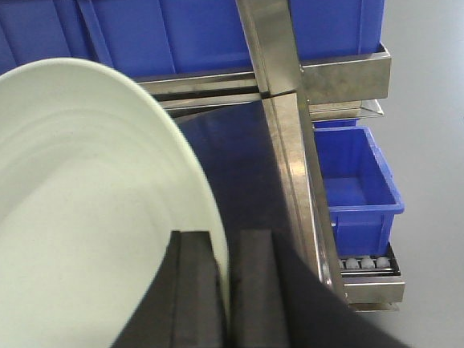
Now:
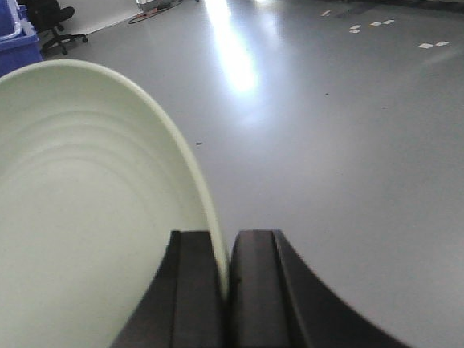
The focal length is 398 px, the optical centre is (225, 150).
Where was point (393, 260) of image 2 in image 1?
out of view
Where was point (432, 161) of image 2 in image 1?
out of view
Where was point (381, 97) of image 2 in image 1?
out of view
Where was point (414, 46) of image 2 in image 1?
out of view
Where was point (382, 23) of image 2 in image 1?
out of view
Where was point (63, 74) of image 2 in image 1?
moved
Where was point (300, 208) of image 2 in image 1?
[451, 223]
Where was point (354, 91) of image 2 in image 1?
out of view
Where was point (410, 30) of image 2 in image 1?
out of view
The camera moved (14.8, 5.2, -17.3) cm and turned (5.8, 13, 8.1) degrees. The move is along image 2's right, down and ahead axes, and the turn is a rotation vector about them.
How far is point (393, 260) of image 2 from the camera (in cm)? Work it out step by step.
Same point in image 1: out of view, so can't triangulate
Estimated depth ≈ 118.6 cm
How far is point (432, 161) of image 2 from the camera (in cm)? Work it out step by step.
Same point in image 1: out of view, so can't triangulate
Estimated depth ≈ 147.9 cm
